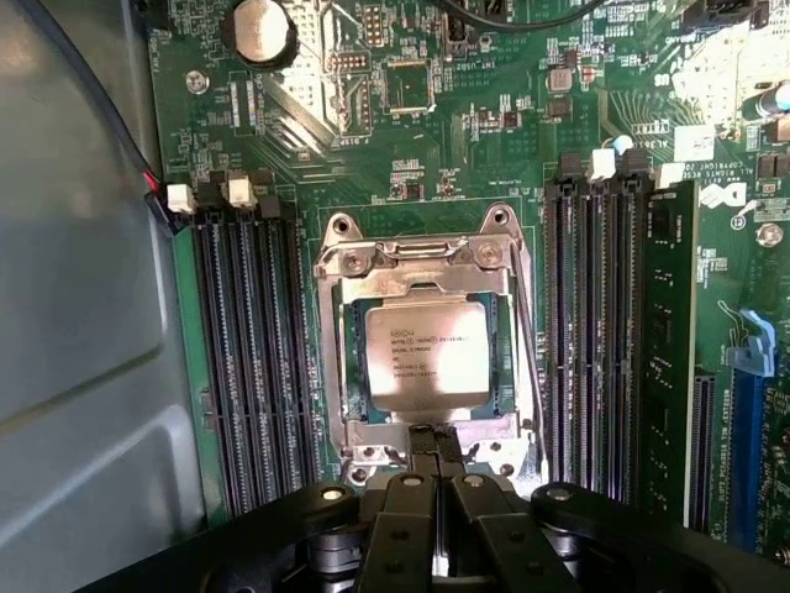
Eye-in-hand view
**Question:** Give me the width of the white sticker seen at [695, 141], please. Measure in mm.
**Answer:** 13 millimeters

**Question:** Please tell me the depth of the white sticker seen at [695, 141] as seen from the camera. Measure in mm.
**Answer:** 164 millimeters

